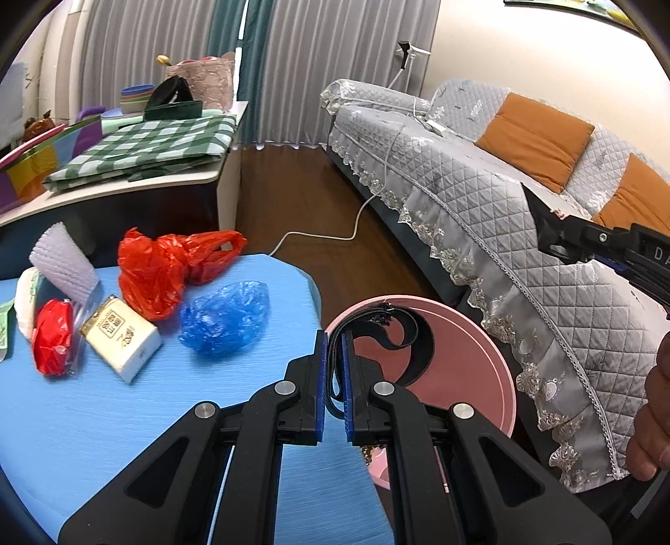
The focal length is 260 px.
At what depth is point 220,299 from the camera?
209 mm

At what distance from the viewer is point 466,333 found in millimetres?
319

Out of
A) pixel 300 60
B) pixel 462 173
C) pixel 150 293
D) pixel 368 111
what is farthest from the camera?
pixel 300 60

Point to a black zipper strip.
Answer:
[391,335]

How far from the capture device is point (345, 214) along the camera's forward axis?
107.4 cm

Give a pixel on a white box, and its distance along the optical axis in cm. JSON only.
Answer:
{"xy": [122, 340], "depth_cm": 15.0}

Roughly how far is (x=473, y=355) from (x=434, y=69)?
2.27 meters

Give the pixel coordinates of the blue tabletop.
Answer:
(125, 419)

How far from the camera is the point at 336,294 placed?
70.6 cm

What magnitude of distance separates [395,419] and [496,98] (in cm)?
161.4

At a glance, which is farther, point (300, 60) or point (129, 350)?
point (300, 60)

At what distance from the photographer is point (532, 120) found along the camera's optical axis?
0.72 meters

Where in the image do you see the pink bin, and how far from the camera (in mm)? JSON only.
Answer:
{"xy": [481, 364], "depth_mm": 297}

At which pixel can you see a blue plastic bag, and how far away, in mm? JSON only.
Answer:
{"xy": [226, 315], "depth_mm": 191}

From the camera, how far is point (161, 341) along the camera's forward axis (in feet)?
0.59

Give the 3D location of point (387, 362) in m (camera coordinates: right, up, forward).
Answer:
(0.081, -0.139, 0.380)

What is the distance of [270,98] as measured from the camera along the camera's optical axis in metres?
1.60

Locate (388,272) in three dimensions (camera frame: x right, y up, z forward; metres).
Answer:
(0.173, 0.004, 0.823)

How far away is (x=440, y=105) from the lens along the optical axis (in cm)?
136.5

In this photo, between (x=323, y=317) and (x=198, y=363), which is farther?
(x=323, y=317)

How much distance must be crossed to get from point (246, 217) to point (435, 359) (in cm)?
83.6

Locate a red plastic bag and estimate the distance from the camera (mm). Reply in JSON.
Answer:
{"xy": [167, 268], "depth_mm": 186}

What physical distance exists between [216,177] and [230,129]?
0.466 ft
